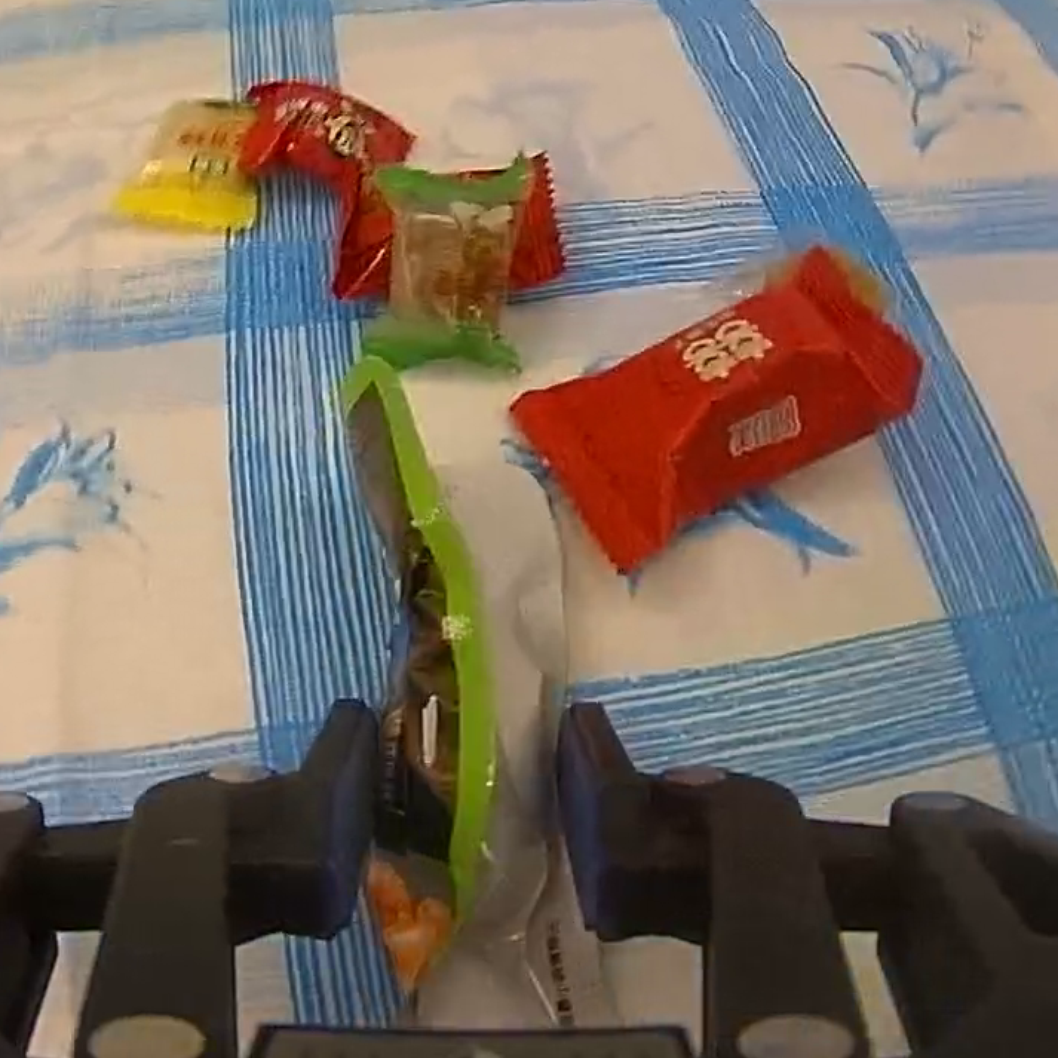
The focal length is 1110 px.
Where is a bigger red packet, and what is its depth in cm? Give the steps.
Position in the image: (715, 407)
Opposite edges: (681, 330), (770, 484)
Size in the image = √((770 - 681)² + (484 - 330)²) = 178 px
Actual size ≈ 3.1 cm
Depth = focal length × actual size / size in the image = 1110 × 3.1 / 178 = 19.3 cm
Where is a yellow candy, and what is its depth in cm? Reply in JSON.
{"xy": [189, 171], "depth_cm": 23.4}
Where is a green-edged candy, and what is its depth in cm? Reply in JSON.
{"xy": [451, 260], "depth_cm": 20.1}
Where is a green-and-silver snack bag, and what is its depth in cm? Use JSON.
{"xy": [451, 649], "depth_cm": 14.2}
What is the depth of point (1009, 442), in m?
0.21
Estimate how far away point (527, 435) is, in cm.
19.5
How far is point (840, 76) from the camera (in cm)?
27.3
